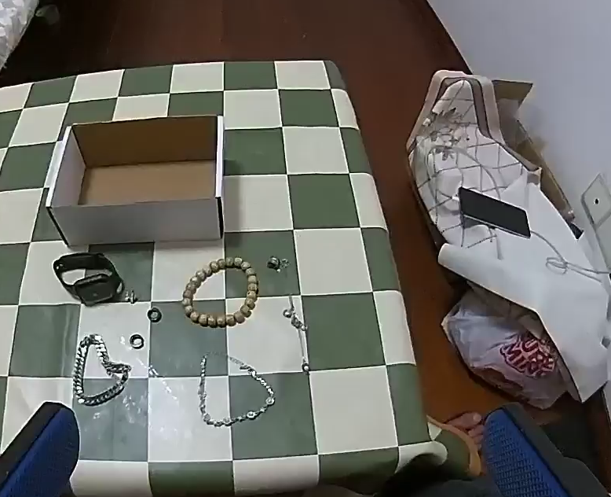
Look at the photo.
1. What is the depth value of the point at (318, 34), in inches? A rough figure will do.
~58 inches
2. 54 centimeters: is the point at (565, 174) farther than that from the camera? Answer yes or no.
yes
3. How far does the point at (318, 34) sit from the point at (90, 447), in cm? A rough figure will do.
~143 centimeters
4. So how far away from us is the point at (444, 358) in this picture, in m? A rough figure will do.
~0.93 meters
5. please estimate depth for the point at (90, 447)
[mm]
~378 millimeters
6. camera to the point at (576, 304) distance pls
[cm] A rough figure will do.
~72 centimeters
